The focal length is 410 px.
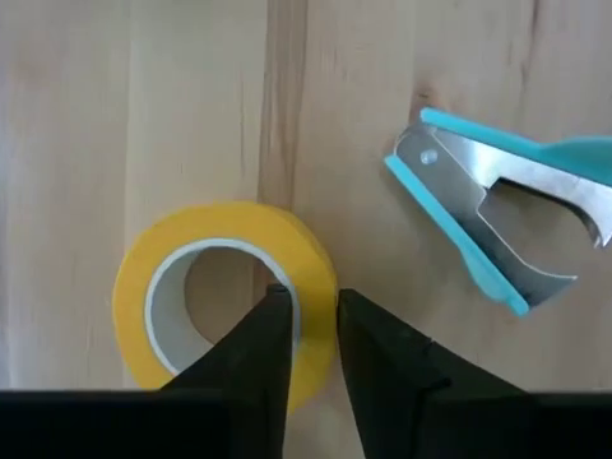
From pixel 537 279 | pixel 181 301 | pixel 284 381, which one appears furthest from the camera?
pixel 181 301

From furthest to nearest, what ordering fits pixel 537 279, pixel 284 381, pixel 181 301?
pixel 181 301 > pixel 537 279 > pixel 284 381

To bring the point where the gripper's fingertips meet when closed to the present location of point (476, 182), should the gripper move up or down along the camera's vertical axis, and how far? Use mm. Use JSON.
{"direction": "up", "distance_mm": 32}

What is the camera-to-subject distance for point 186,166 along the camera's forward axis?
128 mm

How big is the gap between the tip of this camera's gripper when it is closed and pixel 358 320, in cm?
2.4

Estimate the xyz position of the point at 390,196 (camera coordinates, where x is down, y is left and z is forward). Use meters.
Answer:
(-0.010, -0.025, 0.125)

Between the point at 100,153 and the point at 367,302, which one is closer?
the point at 367,302

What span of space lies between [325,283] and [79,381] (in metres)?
0.097

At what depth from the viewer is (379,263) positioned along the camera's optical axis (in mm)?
127

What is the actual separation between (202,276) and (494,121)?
3.83 inches

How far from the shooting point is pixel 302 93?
0.124 metres

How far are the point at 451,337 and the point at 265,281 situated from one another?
0.059 meters

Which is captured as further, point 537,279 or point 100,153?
point 100,153

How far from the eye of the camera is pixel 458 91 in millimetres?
121

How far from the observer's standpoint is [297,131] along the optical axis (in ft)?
0.410

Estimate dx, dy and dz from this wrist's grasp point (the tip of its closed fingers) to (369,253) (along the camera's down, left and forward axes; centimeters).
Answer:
(-1.3, -1.6, 1.7)

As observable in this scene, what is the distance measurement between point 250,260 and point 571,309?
95mm

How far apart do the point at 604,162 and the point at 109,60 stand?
0.140 metres

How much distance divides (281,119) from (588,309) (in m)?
0.106

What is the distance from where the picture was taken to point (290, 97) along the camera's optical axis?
0.407 ft

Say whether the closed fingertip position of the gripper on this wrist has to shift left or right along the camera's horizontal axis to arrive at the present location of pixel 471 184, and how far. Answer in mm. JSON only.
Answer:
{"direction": "right", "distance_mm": 40}

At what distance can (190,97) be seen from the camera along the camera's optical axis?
0.413 ft

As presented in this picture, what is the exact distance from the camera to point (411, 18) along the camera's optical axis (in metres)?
0.120

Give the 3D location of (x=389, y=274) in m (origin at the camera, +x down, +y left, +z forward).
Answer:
(0.014, -0.025, 0.127)

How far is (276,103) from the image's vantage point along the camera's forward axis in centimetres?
12.5

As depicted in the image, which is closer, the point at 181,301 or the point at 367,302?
the point at 367,302

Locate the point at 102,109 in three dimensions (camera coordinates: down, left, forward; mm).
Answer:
(-39, 65, 128)
